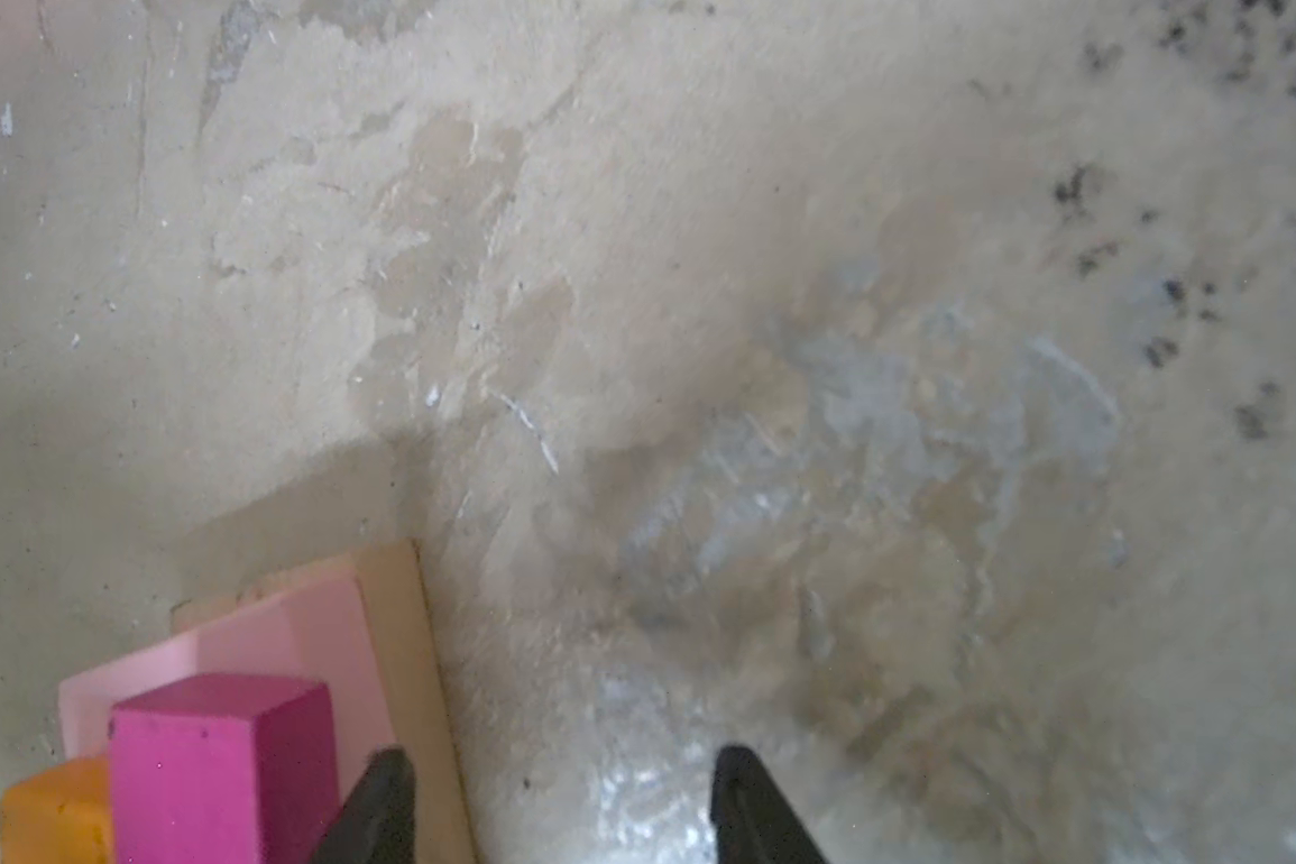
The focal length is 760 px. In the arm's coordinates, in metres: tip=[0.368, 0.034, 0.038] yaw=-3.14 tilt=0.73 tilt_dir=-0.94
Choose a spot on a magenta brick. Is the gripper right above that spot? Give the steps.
Magenta brick: pixel (226, 798)
Going straight down, the gripper lands at: (628, 724)
Gap right in the picture ≈ -0.039 m
Gap up in the picture ≈ -0.002 m
Picture right, in the arm's axes = (cos(yaw), sin(yaw)) = (cos(-3.14), sin(-3.14)) = (-1.000, -0.002)
Picture up, in the arm's axes = (-sin(yaw), cos(yaw)) = (0.002, -1.000)
Move = gap right · picture right + gap up · picture up = -0.039 · (-1.000, -0.002) + (-0.002) · (0.002, -1.000) = (0.039, 0.002) m
New position = tip + move = (0.368, 0.034) + (0.039, 0.002) = (0.407, 0.036) m
Length of the move = √(0.039² + 0.002²) = 0.039 m
Lined up (within 0.02 m)? 0.039 ≥ 0.02, so no
